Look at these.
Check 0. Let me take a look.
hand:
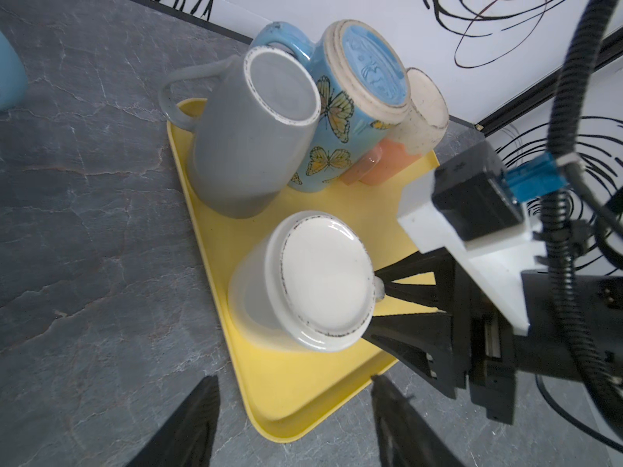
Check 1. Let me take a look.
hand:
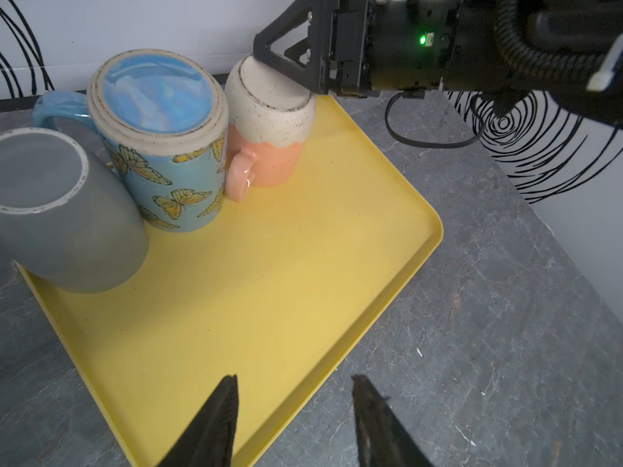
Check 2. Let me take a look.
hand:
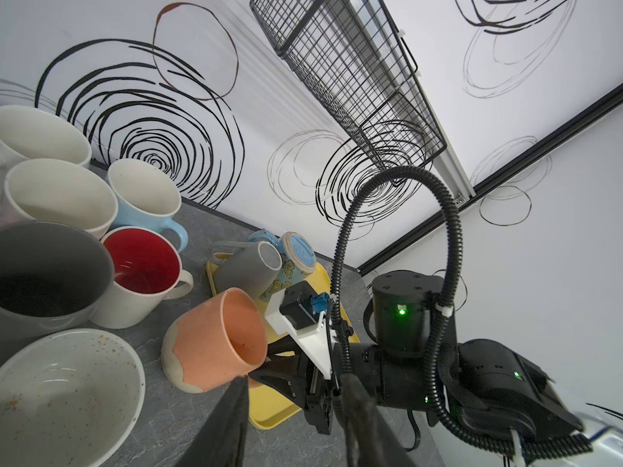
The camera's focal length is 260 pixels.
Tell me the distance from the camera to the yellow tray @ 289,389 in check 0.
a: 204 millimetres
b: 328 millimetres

a: 204 millimetres

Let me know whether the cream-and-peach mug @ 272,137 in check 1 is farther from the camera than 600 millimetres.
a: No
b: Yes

a: No

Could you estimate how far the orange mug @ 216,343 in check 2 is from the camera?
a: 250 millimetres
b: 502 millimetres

a: 250 millimetres

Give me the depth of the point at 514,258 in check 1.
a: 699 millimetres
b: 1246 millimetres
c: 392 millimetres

c: 392 millimetres

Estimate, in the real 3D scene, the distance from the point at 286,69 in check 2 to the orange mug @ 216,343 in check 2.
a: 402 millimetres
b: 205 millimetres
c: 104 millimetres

a: 402 millimetres

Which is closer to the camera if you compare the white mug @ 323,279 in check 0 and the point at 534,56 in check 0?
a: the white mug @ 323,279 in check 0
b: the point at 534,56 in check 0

a: the white mug @ 323,279 in check 0

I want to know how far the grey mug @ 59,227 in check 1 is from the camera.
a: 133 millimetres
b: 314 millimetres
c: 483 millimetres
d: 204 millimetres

a: 133 millimetres

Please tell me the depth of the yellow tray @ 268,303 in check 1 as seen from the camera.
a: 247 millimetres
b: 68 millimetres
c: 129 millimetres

a: 247 millimetres

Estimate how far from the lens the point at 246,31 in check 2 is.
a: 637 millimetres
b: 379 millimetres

b: 379 millimetres

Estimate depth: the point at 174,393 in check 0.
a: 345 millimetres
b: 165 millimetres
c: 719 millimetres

b: 165 millimetres

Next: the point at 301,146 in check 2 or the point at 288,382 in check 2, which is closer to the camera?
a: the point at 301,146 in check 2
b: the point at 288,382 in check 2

b: the point at 288,382 in check 2

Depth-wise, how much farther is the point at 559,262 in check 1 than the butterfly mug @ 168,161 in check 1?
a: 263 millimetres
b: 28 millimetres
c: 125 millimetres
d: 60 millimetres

a: 263 millimetres

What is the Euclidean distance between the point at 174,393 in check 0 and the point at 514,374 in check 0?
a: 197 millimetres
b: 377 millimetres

a: 197 millimetres

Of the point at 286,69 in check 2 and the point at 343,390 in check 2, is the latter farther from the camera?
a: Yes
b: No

b: No

